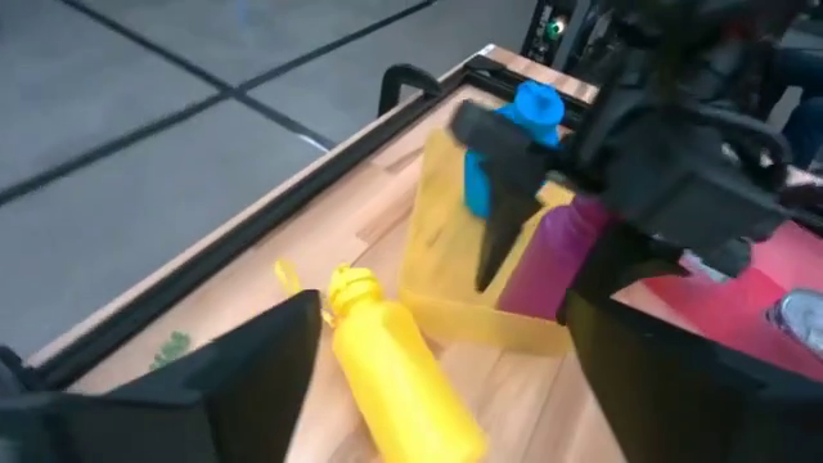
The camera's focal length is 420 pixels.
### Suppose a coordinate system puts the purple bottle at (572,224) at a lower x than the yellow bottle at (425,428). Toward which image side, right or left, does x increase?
left

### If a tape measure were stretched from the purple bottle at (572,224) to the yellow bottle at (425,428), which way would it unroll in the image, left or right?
left

